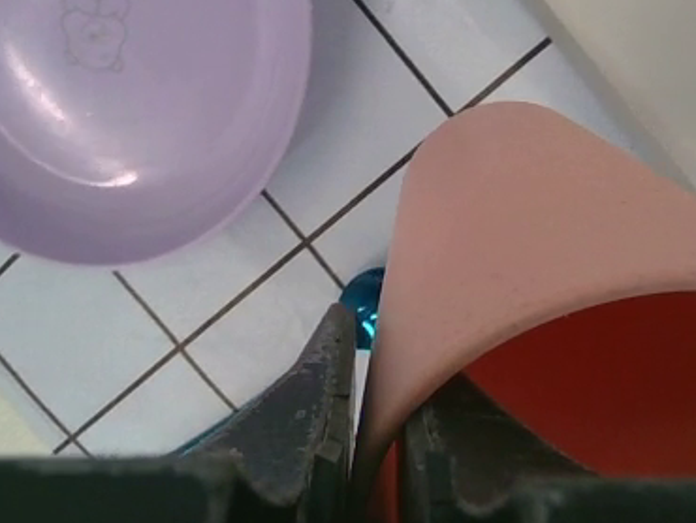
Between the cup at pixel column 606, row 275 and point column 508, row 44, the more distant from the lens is point column 508, row 44.
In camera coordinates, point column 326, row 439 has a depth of 8.6 cm.
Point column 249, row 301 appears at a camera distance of 33.4 cm.
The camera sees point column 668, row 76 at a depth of 26.6 cm.
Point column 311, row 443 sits 8.3 cm from the camera.
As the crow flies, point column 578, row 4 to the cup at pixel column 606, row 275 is 20.8 cm.
